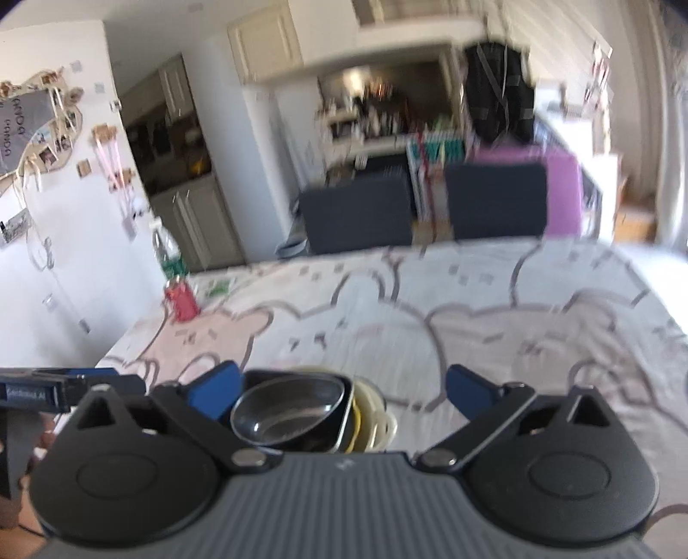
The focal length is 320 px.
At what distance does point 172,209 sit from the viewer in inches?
100.17

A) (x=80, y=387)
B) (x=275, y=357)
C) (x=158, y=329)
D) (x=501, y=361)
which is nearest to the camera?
(x=80, y=387)

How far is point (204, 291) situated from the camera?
0.801 metres

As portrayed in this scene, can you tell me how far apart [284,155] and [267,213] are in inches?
21.46

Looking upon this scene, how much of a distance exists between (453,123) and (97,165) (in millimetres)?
2131

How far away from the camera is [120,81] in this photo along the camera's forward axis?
5.790 feet

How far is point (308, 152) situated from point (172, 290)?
2251 millimetres

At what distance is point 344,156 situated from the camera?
2141mm

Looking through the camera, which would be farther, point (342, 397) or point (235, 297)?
point (235, 297)

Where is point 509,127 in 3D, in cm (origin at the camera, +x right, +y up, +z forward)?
(103.7, 102.2, 160.8)

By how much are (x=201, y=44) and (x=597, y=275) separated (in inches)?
104.25

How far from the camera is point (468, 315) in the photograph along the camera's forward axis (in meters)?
0.495

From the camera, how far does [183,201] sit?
97.84 inches

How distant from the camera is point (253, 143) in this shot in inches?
81.92

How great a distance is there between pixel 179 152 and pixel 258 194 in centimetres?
120.1

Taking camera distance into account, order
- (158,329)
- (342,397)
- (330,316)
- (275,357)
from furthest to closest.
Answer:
1. (158,329)
2. (330,316)
3. (275,357)
4. (342,397)

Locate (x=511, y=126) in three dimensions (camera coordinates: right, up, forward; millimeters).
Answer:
(1049, 1030, 1599)

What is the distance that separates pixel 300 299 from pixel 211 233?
2301 millimetres

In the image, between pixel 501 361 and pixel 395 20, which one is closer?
pixel 501 361

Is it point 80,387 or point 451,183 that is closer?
point 80,387

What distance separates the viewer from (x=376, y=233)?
114.3 cm

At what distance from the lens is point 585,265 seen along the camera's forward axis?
0.518m

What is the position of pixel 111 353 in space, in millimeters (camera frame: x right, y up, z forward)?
(-578, -154, 633)
